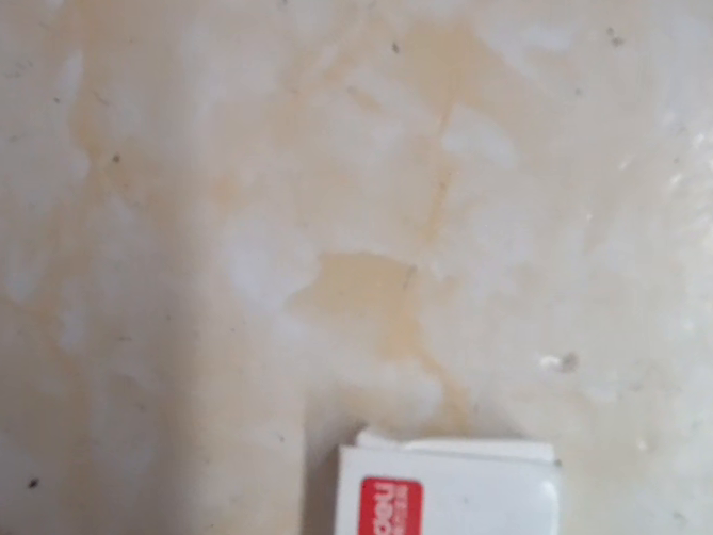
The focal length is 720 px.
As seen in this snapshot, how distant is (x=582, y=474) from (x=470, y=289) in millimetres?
32

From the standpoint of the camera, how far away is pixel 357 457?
0.096 metres

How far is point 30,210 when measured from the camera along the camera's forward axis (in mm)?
123

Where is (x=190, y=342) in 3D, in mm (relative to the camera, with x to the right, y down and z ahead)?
(-26, 12, 116)

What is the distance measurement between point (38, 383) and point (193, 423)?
27 millimetres

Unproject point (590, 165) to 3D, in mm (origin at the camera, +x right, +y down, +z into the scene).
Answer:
(37, -14, 114)

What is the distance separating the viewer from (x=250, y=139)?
12.1cm

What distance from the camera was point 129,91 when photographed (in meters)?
0.124

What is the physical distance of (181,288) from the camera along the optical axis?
4.65 inches

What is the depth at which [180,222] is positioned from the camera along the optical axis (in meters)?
0.120

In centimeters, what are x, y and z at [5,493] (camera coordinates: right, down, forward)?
(-5.7, 3.5, 11.6)

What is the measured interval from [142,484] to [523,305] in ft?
0.217

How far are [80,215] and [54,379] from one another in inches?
1.00

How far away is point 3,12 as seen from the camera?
0.424 feet

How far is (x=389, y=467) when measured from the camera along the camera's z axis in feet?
0.312

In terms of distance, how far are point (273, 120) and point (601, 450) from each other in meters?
0.071

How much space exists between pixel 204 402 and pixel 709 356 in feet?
0.259

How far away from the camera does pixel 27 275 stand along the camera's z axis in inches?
4.77
